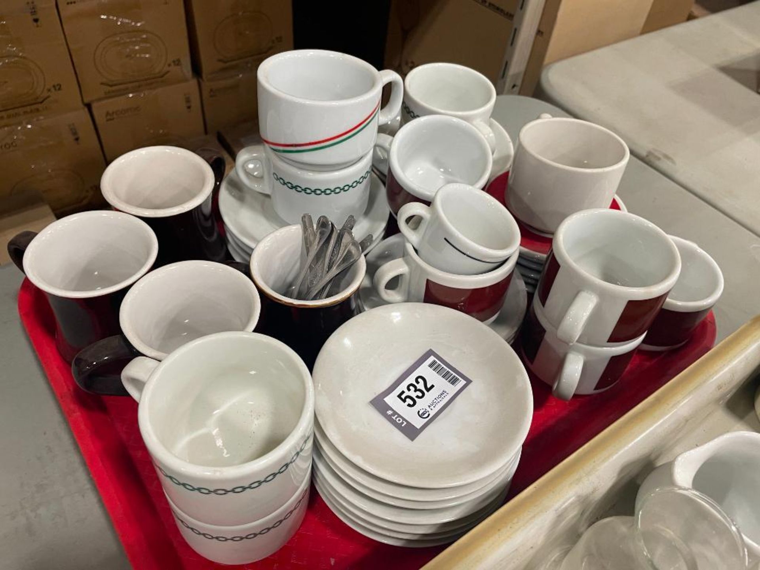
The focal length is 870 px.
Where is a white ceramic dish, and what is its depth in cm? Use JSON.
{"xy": [464, 417], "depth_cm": 56.1}
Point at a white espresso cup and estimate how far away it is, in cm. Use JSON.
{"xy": [227, 425], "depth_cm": 54.6}
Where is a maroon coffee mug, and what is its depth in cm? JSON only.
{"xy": [85, 271], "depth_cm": 63.6}
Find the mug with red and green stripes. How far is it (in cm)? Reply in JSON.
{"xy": [323, 105], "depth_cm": 57.6}
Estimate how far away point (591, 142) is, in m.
0.707
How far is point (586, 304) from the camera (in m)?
0.564
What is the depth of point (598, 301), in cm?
56.6
